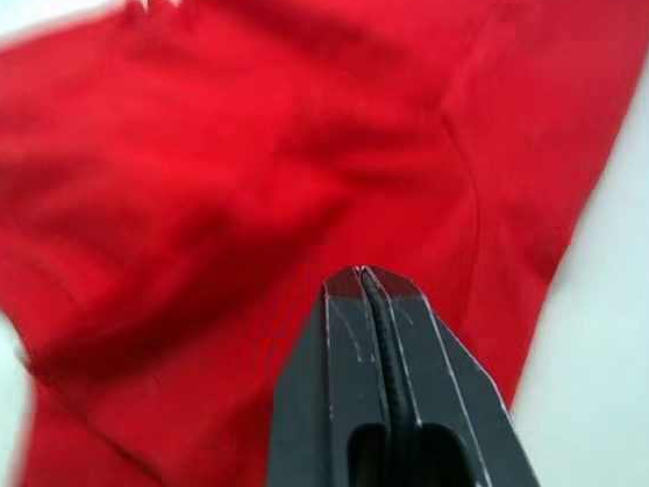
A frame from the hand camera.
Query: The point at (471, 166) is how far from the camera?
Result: The camera is 15 cm from the point at (471, 166).
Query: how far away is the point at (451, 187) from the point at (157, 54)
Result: About 16 cm.
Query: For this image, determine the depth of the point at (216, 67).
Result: The point at (216, 67) sits about 21 cm away.
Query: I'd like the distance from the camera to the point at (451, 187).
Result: I'd estimate 15 cm.
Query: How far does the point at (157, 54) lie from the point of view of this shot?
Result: Its depth is about 22 cm.
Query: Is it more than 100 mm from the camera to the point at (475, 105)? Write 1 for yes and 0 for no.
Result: 1
